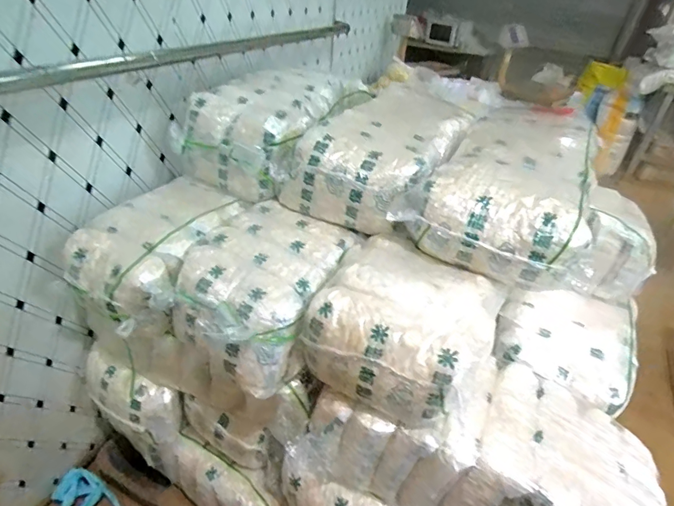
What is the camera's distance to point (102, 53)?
817 millimetres

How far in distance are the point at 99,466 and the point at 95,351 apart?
1.326 feet

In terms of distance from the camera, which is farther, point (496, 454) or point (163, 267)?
point (163, 267)

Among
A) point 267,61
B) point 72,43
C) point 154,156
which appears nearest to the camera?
point 72,43

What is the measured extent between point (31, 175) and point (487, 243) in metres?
0.92

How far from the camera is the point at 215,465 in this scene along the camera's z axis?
98.8 cm

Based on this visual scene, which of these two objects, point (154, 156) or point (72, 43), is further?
point (154, 156)

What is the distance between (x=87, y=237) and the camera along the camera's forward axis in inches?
33.00

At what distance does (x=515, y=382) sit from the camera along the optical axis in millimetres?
793

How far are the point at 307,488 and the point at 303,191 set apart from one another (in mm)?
626

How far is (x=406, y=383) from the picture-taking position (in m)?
0.63

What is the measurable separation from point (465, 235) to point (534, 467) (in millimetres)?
393

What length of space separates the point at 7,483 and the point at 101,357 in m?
0.37

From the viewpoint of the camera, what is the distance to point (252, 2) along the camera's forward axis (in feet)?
3.80

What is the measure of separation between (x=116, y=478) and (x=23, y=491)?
0.22 meters

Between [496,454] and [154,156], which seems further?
[154,156]

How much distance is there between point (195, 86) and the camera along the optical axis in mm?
1066

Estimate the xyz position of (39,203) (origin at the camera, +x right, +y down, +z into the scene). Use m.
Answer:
(-0.633, -0.105, 0.858)

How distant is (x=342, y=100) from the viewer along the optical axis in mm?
1138

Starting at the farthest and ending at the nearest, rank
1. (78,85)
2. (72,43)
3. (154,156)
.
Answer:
(154,156) > (78,85) > (72,43)

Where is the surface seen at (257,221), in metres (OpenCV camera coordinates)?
(-0.175, -0.070, 0.883)

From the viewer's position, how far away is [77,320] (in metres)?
1.02

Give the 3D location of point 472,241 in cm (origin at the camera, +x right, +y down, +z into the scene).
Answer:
(24.3, -2.0, 72.3)
